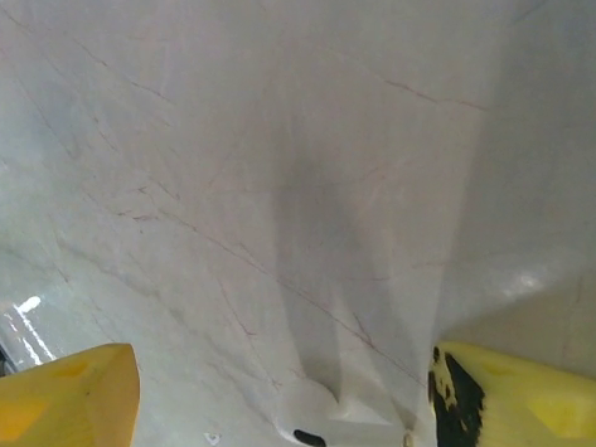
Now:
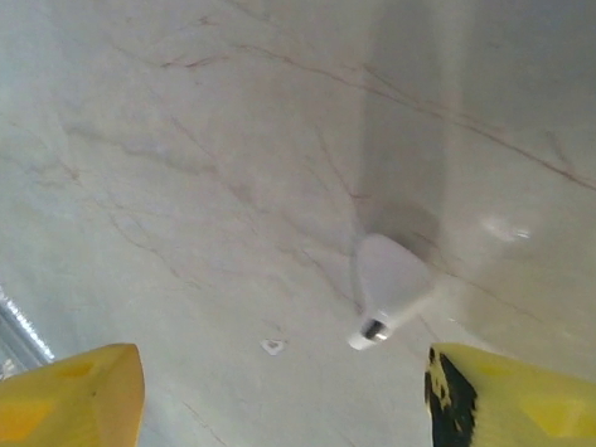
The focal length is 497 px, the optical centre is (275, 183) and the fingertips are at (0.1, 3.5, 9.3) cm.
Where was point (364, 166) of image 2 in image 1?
[251, 312]
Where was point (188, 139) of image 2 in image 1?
[139, 269]
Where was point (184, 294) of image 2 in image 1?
[147, 385]
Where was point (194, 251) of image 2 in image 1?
[151, 352]
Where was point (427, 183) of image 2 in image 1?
[291, 332]
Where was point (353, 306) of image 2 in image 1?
[260, 414]
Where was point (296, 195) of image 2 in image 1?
[212, 325]
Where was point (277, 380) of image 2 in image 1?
out of view
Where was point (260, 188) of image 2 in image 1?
[188, 314]
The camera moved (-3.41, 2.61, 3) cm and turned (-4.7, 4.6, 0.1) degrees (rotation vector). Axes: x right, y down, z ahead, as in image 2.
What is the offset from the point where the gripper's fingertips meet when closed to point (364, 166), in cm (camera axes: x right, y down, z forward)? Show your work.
Same point in image 1: (251, 312)
Lens distortion: small
Without the rotation = (251, 312) rotated by (4.7, -4.6, -0.1) degrees = (212, 270)
Shift in x = 212 - 364 = -152 px
Pixels from centre = 212 - 275 = -63 px
Depth = (focal length * move right - pixels from centre * move ahead) / shift = (497 * (-3.41) - (-63) * 3) / (-152) = (-1694.77 - (-189)) / (-152) = -1505.77 / (-152) = 9.9 cm
Right of the camera = (x - centre x) * depth / focal length = (364 - 275) * 9.9 / 497 = 1.8 cm
Down from the camera = (y - centre y) * depth / focal length = (166 - 183) * 9.9 / 497 = -0.3 cm
Offset = (right, down, depth) - fingertips = (1.8, -0.3, 9.9) - (0.1, 3.5, 9.3) = (1.7, -3.8, 0.6) cm
Between the fingers? no
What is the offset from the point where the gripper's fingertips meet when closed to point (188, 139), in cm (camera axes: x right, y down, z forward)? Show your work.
Same point in image 1: (139, 269)
Lens distortion: small
Without the rotation = (139, 269) rotated by (4.7, -4.6, -0.1) degrees = (97, 229)
Shift in x = 97 - 188 = -91 px
Pixels from centre = 97 - 275 = -178 px
Depth = (focal length * move right - pixels from centre * move ahead) / shift = (497 * (-3.41) - (-178) * 3) / (-91) = (-1694.77 - (-534)) / (-91) = -1160.77 / (-91) = 12.8 cm
Right of the camera = (x - centre x) * depth / focal length = (188 - 275) * 12.8 / 497 = -2.2 cm
Down from the camera = (y - centre y) * depth / focal length = (139 - 183) * 12.8 / 497 = -1.1 cm
Offset = (right, down, depth) - fingertips = (-2.2, -1.1, 12.8) - (0.1, 3.5, 9.3) = (-2.3, -4.6, 3.5) cm
Between the fingers? no
